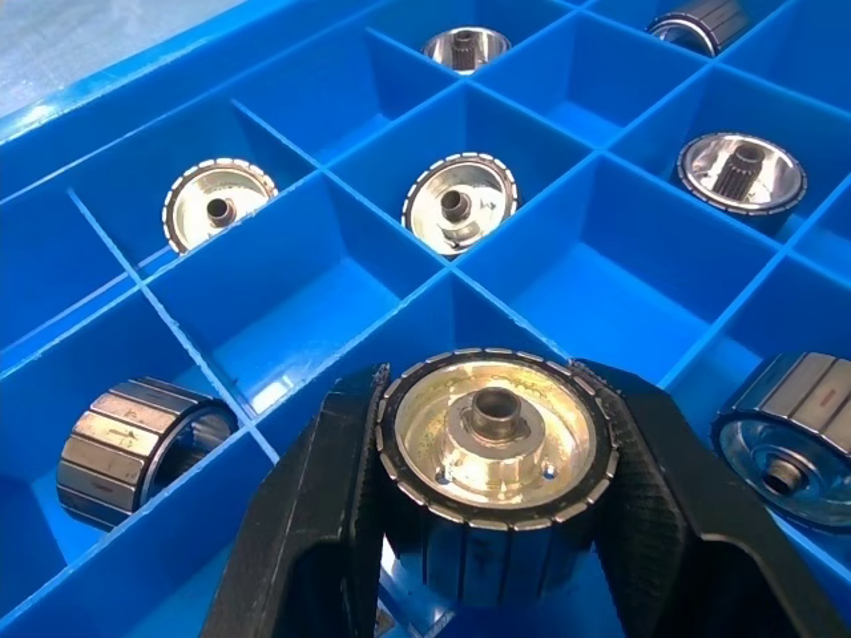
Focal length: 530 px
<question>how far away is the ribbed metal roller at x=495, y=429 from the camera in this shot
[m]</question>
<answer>roughly 0.075 meters</answer>
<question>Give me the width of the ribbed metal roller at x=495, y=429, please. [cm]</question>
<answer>roughly 3.2 centimeters</answer>
